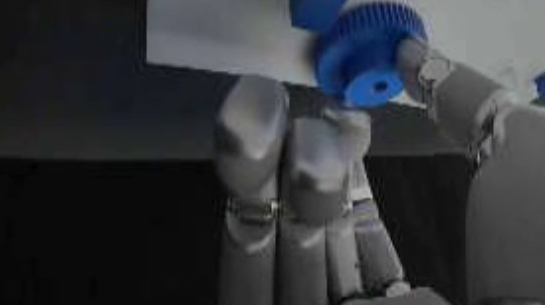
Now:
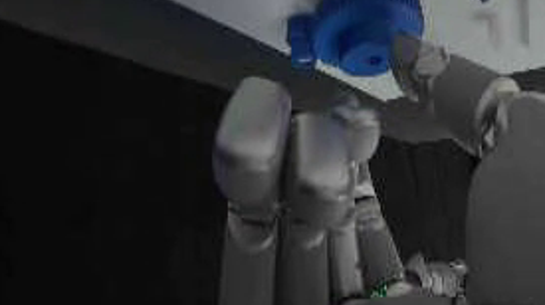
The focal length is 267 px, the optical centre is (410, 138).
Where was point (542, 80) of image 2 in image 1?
out of view
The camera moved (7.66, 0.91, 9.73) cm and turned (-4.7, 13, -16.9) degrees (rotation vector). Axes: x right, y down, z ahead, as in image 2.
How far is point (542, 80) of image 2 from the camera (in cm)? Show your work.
In image 1: out of view, so can't triangulate
Depth ≈ 27.4 cm
